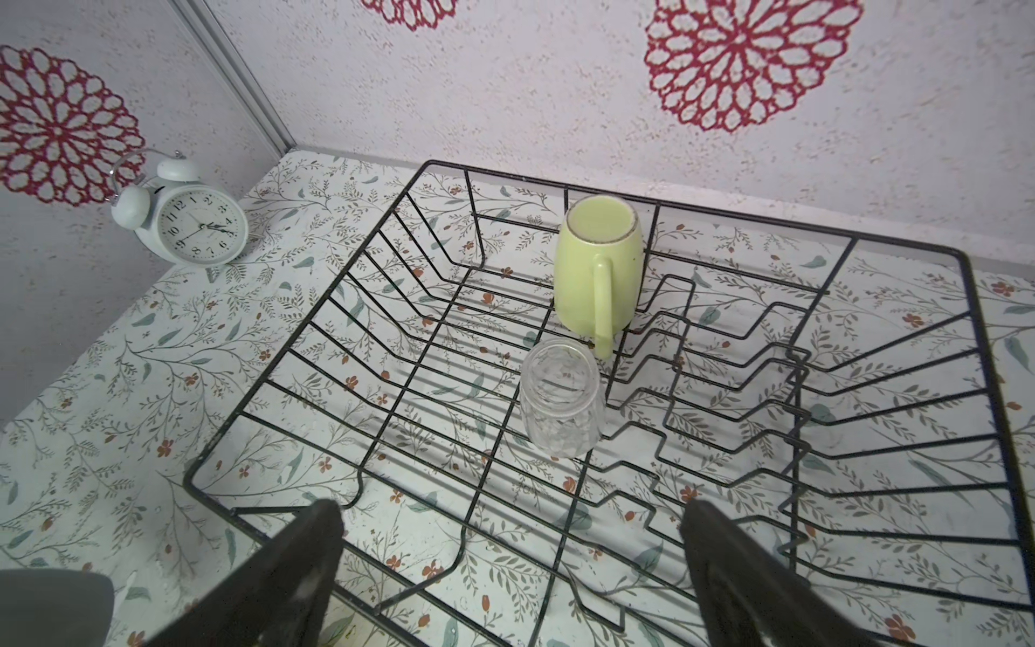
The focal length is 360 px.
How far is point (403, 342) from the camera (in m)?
0.42
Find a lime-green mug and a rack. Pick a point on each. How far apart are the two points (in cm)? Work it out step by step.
Lime-green mug: pixel (598, 261), depth ≈ 28.2 cm
Rack: pixel (799, 410), depth ≈ 31.7 cm
Gap in the image plane ≈ 21.9 cm
Depth gap = 31.7 − 28.2 = 3.5 cm
Distance = √(gap in the image plane² + depth gap²) = √(21.9² + 3.5²) = 22.2 cm
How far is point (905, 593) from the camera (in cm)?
25.0
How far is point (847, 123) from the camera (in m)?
0.36
